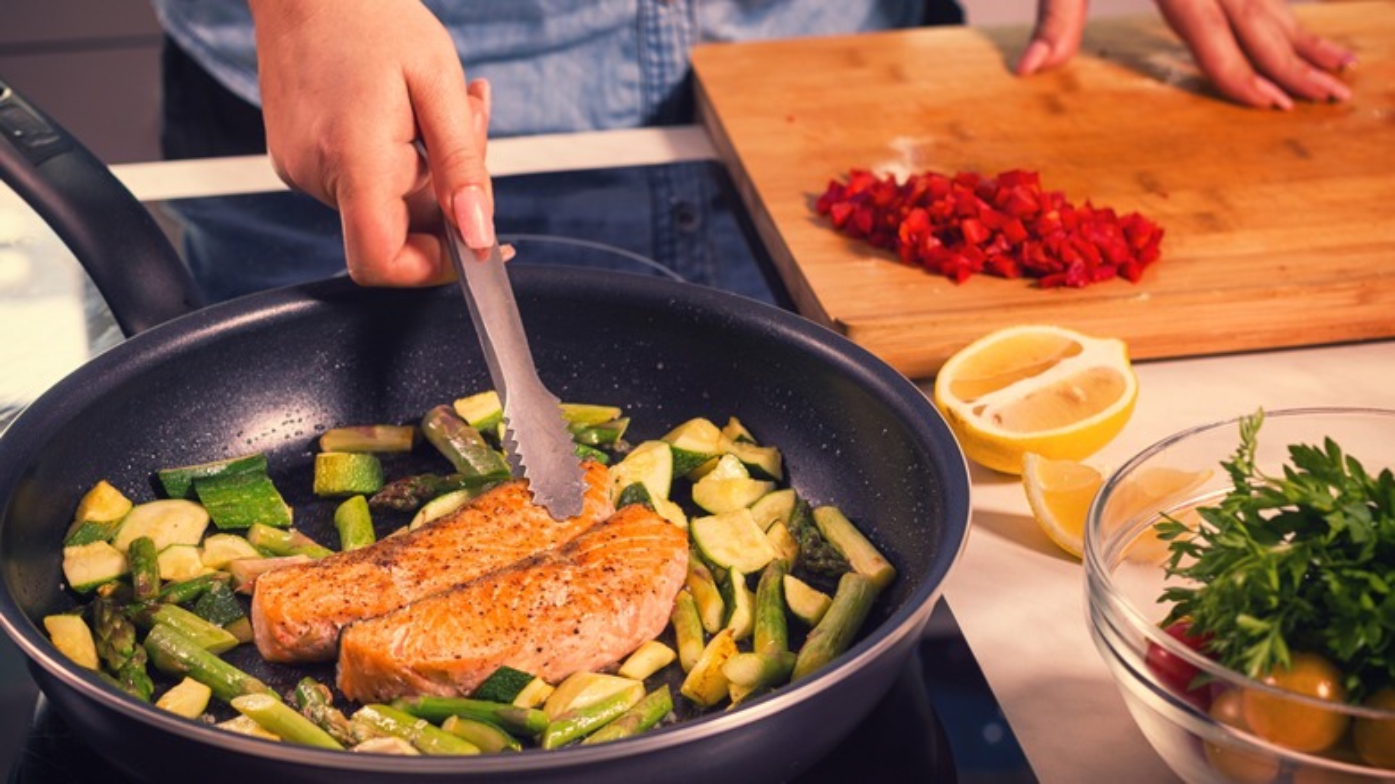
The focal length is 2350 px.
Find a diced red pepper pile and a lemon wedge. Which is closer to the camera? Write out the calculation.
Diced red pepper pile: pixel (991, 226), depth ≈ 95.7 cm
Lemon wedge: pixel (1036, 394), depth ≈ 85.9 cm
Compare the depths: 85.9 < 95.7
Closer: lemon wedge
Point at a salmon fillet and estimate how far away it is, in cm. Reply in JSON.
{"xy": [408, 566], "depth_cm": 78.3}
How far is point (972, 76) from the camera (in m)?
1.179
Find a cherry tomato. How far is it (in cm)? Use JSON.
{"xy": [1295, 713], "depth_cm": 63.6}
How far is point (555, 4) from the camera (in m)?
1.150
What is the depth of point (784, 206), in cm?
102.8
